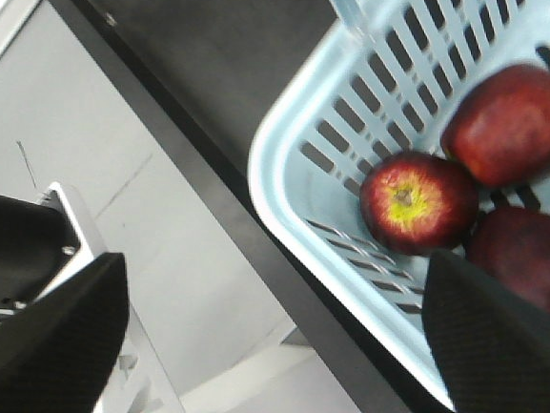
Operator: Is the target, the dark red apple at (516, 129), left or right of where the fingers are?
[A] left
[B] right
Robot: [B]
Operator: In the approach direction, what's the distance between the fingertips and the dark red apple at (516, 129)?
[A] 3.9 cm
[B] 15.9 cm
[C] 1.9 cm
[D] 7.8 cm
Robot: [B]
Operator: How should the jaws travel relative to themselves to get to the basket at (441, 21)?
[A] left 10.5 cm; down 5.1 cm; forward 21.2 cm
[B] right 10.5 cm; up 5.1 cm; forward 21.2 cm
[C] right 10.5 cm; down 5.1 cm; forward 21.2 cm
[D] left 10.5 cm; up 5.1 cm; forward 21.2 cm
Robot: [B]
